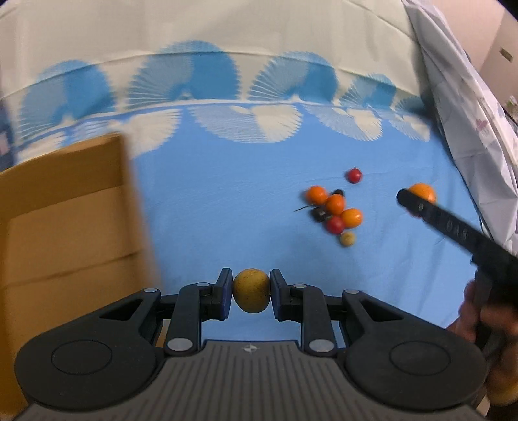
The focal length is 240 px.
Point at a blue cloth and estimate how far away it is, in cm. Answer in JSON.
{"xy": [226, 210], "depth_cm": 39.1}
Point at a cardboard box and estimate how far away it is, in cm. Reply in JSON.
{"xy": [64, 227], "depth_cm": 29.2}
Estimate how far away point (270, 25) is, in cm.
43.3
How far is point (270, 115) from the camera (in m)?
0.548
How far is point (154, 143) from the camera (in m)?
0.446
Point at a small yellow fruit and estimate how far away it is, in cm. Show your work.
Pixel: (251, 295)
Endpoints: (251, 268), (251, 313)
Size in pixels = 313 - 268 = 45 px
True size ≈ 2.6 cm
Distance = focal length * true size / size in pixels = 240 * 2.6 / 45 = 13.9 cm
